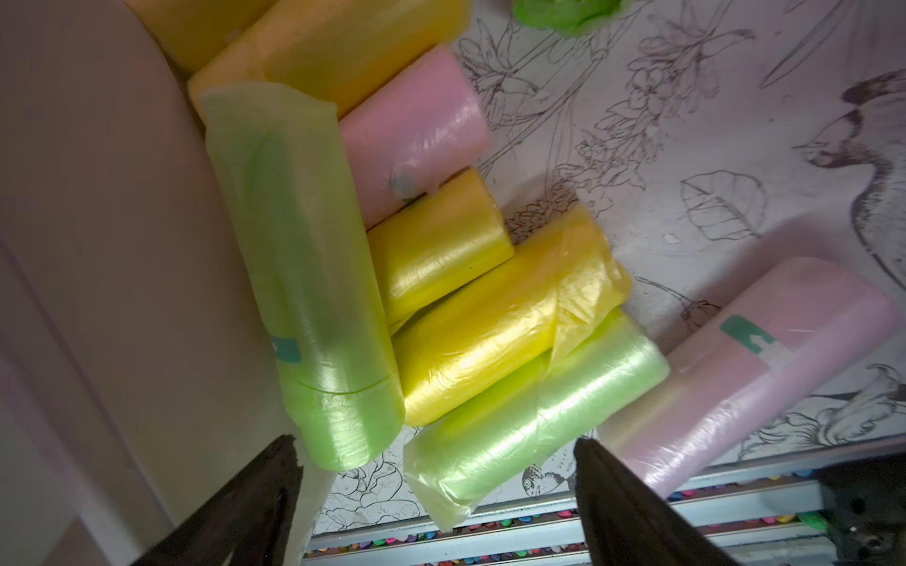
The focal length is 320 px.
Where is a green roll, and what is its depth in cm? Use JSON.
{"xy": [275, 140], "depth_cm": 10.6}
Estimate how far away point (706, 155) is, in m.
0.17
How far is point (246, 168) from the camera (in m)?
0.11
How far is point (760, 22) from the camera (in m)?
0.15
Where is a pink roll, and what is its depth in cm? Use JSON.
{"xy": [416, 134], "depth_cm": 14.2}
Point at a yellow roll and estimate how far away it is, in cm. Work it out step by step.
Location: (533, 307)
Edge pixels: (472, 282), (528, 360)
Span in the image = sqrt((528 - 472)**2 + (360 - 282)**2) = 96 px
Physical span ~ 4.6 cm
Depth = focal length * physical span / span in the image = 320 * 4.6 / 96 = 15.3 cm
